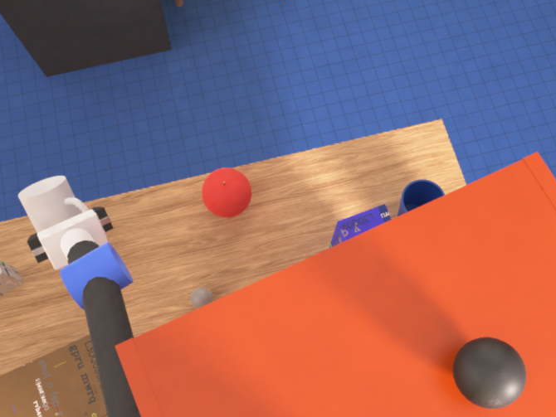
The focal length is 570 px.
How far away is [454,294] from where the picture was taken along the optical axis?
390 millimetres

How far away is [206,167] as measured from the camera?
187.3cm

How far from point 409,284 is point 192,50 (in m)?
1.77

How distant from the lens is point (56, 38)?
1.81 metres

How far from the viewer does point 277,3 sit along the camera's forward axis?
6.802ft

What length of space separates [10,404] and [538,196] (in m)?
0.79

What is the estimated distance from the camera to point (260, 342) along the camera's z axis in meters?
0.38

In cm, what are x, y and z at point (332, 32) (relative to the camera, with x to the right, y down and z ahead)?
(19.2, -62.2, 203.3)

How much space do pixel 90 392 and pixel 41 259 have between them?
22.1 cm

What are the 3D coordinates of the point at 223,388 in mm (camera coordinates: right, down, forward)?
(-35, 117, 371)

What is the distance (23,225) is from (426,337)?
78.3 centimetres

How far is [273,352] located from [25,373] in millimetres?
635

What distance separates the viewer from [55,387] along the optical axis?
33.75 inches

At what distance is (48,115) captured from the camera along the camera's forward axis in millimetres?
1937

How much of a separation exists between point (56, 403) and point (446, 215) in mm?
692

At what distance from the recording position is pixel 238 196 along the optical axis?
902 mm

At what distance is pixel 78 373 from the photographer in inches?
34.00

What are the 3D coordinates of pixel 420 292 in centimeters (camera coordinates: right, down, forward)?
(9.7, 5.7, 39.0)
